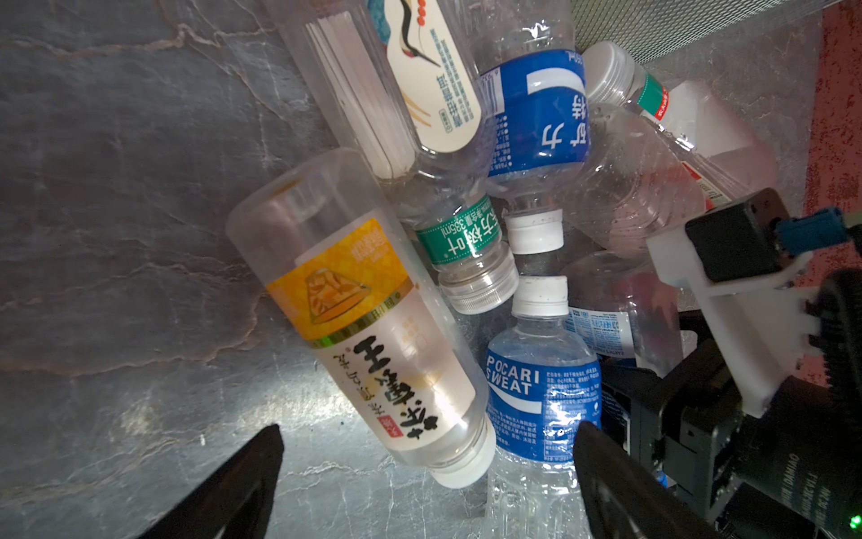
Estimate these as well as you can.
The along-axis distance from the fingertips to the yellow-labelled bottle @ [355, 317] works out to 2.7 centimetres.
Centering the tool tip on the Pocari Sweat bottle @ [537, 396] calls for a sideways translation of 5.7 centimetres right.
The in-plane displacement between the gripper axis and the yellow-labelled bottle @ [355, 317] amounts to 2.4 centimetres left and 2.5 centimetres up.
